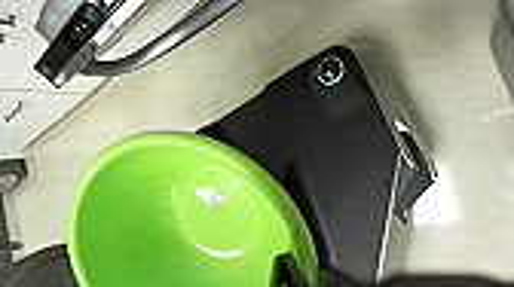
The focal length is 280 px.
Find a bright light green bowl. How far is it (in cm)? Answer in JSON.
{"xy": [185, 218], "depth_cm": 17.9}
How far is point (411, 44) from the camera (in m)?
0.709
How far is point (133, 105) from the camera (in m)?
1.415
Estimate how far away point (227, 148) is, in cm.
14.0
